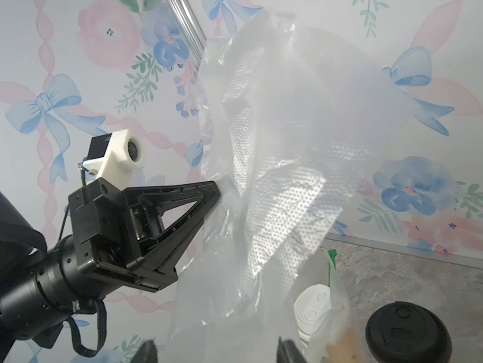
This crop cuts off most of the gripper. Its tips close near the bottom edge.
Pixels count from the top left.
**Question:** Figure out the distance from the fingertips to the black lid near (407, 335).
**Answer:** 34 cm

